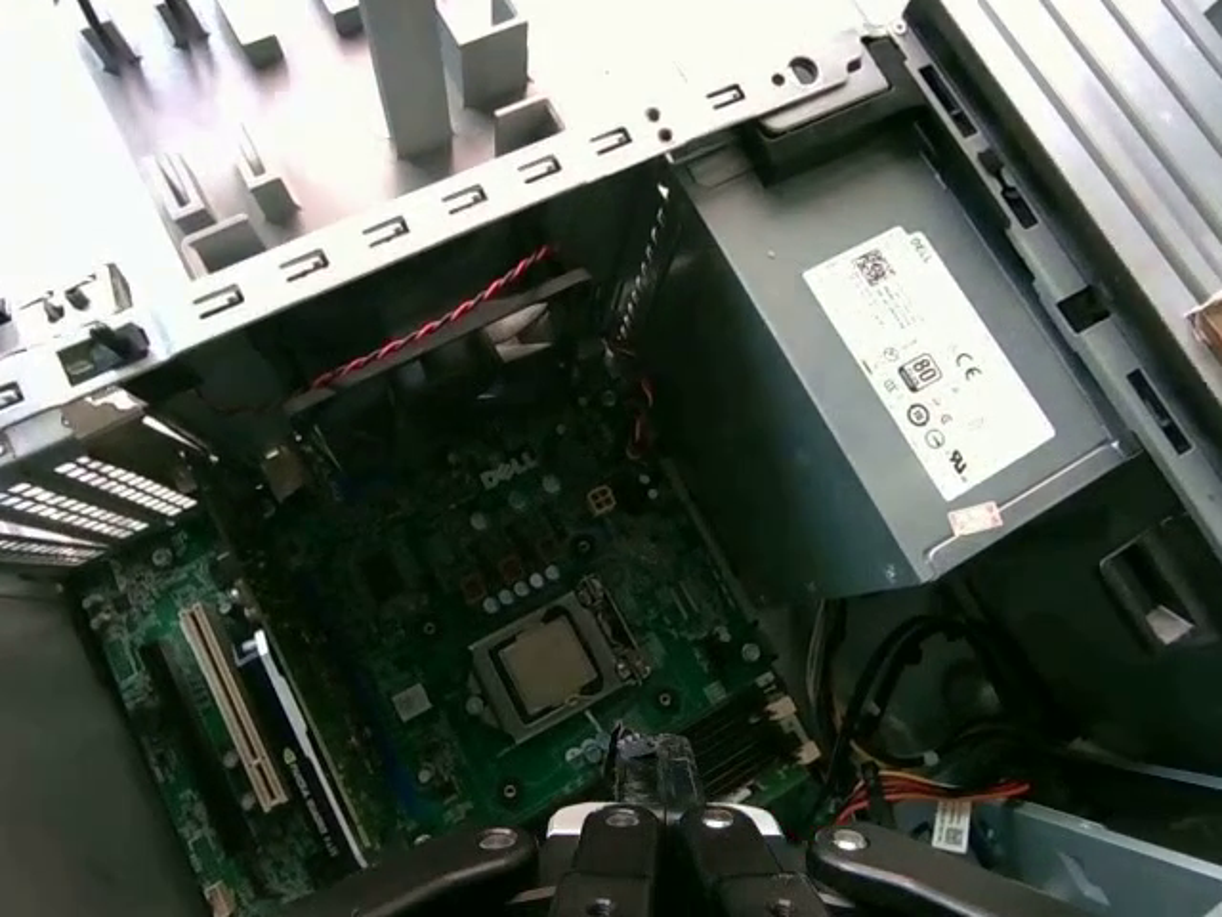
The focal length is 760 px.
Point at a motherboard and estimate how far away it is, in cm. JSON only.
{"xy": [392, 654], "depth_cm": 31.8}
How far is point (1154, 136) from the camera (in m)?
0.461
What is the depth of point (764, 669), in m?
0.334
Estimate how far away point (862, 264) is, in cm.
22.5
